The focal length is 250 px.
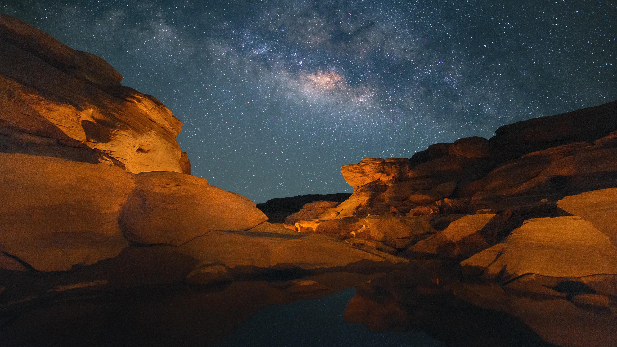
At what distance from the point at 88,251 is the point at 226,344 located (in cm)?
497

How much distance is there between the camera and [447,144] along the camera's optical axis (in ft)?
80.4

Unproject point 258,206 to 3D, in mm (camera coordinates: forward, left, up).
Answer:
(48625, 9743, -6553)

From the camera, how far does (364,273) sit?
7457 mm

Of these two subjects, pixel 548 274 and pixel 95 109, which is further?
pixel 95 109

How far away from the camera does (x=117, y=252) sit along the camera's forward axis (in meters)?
6.13

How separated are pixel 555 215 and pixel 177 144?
16.7 meters

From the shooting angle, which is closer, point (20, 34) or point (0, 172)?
point (0, 172)

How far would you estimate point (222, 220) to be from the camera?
8.12m

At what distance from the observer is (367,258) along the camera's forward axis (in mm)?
8539

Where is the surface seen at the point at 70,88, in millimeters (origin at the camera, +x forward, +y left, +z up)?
(8312, 7993, 2869)

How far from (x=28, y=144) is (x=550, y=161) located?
24.0 meters

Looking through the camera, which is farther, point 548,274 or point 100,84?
point 100,84

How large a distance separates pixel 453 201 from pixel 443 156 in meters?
8.08

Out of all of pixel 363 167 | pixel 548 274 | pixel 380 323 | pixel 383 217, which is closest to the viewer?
pixel 380 323

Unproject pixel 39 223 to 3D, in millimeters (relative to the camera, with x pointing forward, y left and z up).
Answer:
(5445, 5926, -1109)

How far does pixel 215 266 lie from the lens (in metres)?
6.30

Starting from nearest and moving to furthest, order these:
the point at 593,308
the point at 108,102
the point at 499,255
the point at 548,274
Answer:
1. the point at 593,308
2. the point at 548,274
3. the point at 499,255
4. the point at 108,102

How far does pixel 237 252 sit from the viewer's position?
23.5ft

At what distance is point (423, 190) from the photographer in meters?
20.2

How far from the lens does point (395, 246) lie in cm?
1365

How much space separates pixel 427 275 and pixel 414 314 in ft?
12.4

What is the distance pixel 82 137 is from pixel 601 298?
14418mm
